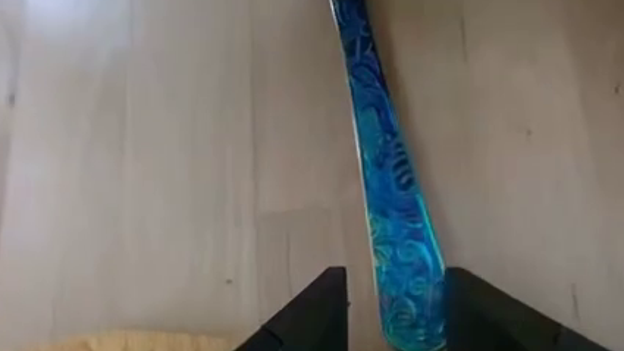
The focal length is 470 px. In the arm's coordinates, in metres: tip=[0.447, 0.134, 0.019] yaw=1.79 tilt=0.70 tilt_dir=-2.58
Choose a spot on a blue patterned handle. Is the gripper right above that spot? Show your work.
Blue patterned handle: pixel (405, 253)
Spot straight below the gripper: (407, 296)
Gap right in the picture ≈ 0.000 m
Gap up in the picture ≈ 0.011 m
Picture right, in the arm's axes = (cos(yaw), sin(yaw)) = (cos(1.79), sin(1.79)) = (-0.217, 0.976)
Picture up, in the arm's axes = (-sin(yaw), cos(yaw)) = (-0.976, -0.217)
Move = gap right × picture right + gap up × picture up = 0.000 × (-0.217, 0.976) + 0.011 × (-0.976, -0.217) = (-0.011, -0.002) m
Goal = tip + move = (0.447, 0.134) + (-0.011, -0.002) = (0.436, 0.132) m
Length of the move = √((-0.011)² + (-0.002)²) = 0.011 m
Lined up (within 0.02 m)? 0.011 < 0.02, so yes
